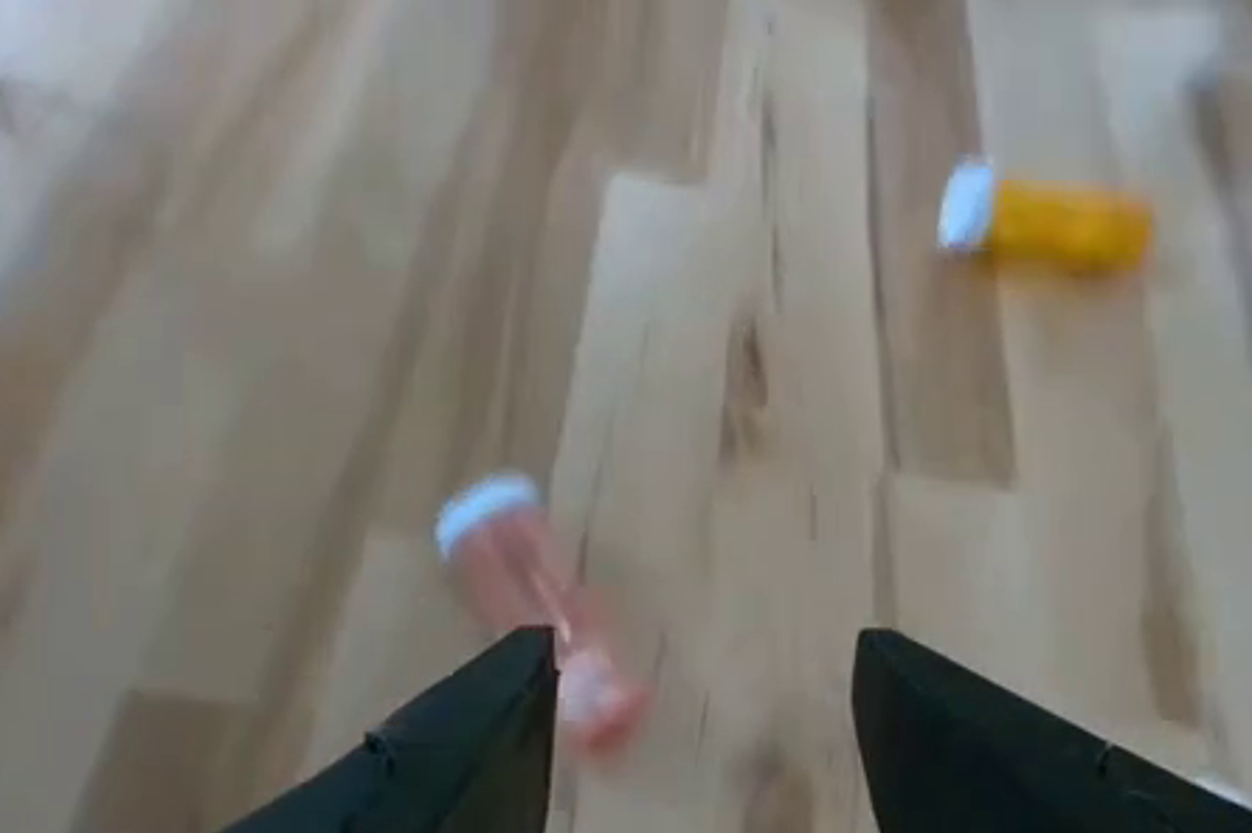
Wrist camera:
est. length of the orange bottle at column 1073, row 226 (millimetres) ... 69
